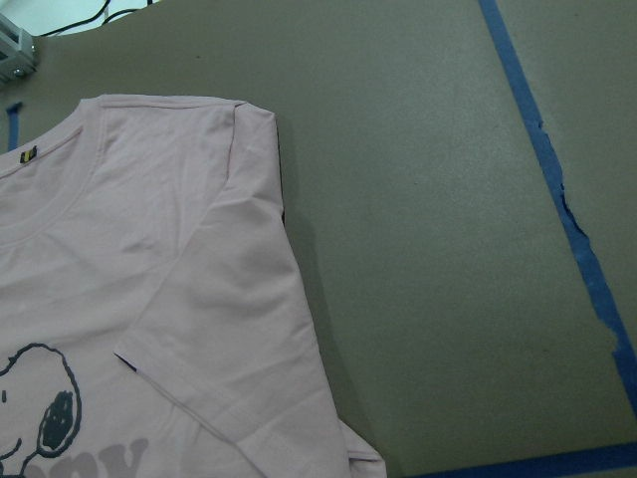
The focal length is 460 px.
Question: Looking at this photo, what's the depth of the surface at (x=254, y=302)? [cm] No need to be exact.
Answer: about 28 cm

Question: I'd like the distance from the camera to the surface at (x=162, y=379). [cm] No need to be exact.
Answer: about 29 cm

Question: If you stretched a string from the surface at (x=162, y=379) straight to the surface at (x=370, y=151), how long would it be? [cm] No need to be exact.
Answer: about 20 cm

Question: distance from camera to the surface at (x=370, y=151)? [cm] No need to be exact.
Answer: about 30 cm

